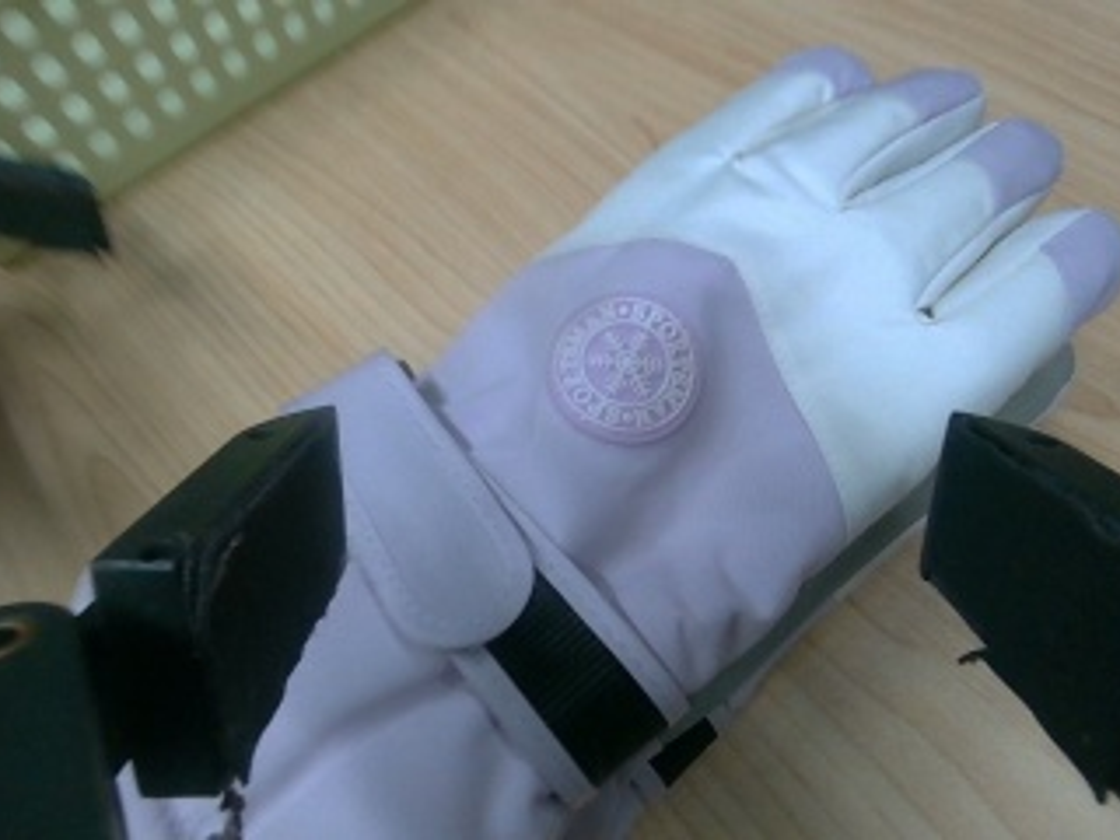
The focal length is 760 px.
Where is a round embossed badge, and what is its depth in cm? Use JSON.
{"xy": [624, 369], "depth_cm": 14.3}
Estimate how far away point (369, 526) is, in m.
0.139
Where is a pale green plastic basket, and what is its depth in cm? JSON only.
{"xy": [78, 82], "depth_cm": 26.4}
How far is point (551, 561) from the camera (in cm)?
13.2
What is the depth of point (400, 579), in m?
0.132
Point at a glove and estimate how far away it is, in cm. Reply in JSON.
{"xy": [813, 288], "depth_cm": 15.5}
